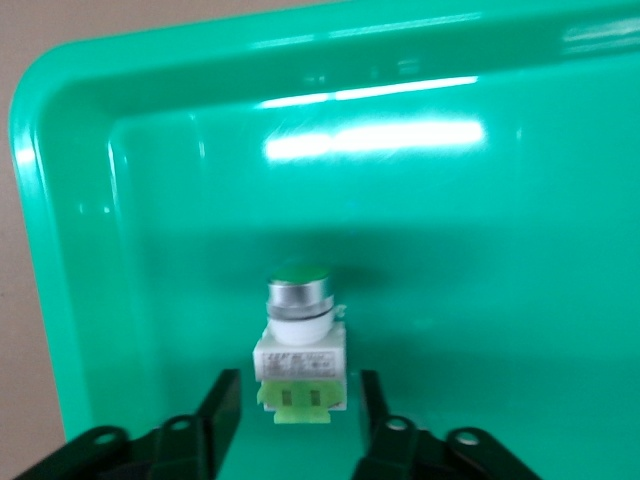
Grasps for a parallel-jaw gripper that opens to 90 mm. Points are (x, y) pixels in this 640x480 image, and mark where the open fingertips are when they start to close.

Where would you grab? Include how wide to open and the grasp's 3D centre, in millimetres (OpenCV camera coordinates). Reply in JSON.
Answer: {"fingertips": [[246, 330], [372, 331]], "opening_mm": 56, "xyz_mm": [-6, 38, 170]}

